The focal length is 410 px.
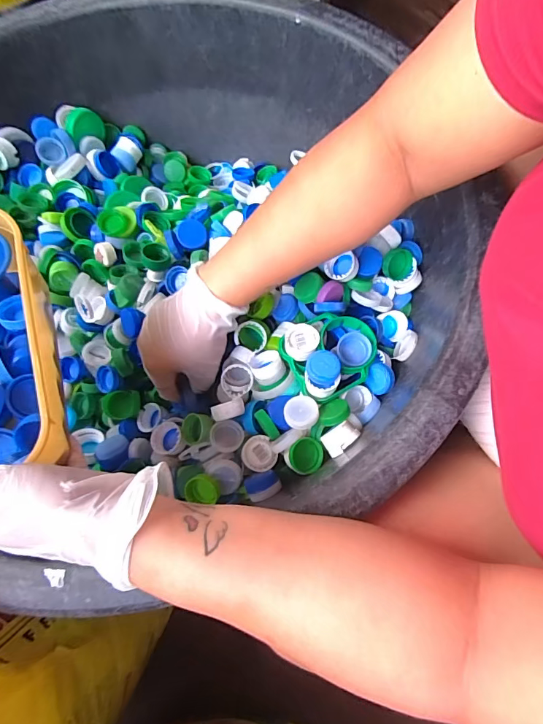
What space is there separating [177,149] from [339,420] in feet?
1.600

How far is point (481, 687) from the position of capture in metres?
0.178

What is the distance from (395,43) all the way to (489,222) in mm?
239

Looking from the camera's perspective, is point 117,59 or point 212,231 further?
point 117,59

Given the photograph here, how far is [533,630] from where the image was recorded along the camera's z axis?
6.70 inches

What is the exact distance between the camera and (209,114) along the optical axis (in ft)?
1.968

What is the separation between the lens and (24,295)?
304 mm

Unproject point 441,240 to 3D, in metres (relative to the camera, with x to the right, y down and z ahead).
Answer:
(0.170, -0.118, 0.406)

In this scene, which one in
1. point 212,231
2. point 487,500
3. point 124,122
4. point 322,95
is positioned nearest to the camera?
point 487,500

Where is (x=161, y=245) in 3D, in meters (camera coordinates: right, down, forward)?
(-0.118, -0.126, 0.471)

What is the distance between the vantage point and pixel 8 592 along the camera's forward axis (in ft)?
0.862

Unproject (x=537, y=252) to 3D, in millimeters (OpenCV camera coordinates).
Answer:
(143, -57, 216)

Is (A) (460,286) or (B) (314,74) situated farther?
(B) (314,74)

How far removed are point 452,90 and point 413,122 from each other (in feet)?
0.116

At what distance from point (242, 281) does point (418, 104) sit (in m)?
0.173

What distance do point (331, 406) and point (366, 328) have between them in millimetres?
87

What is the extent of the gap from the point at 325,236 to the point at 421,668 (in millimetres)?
288

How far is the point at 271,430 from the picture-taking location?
38.1cm

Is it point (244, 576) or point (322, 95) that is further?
point (322, 95)

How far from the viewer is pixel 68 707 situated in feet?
1.097

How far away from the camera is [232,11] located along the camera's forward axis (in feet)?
1.660

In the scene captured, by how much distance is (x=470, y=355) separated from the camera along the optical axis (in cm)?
30.4

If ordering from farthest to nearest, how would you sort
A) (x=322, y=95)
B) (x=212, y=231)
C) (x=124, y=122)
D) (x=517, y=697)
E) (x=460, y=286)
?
(x=124, y=122) → (x=322, y=95) → (x=212, y=231) → (x=460, y=286) → (x=517, y=697)
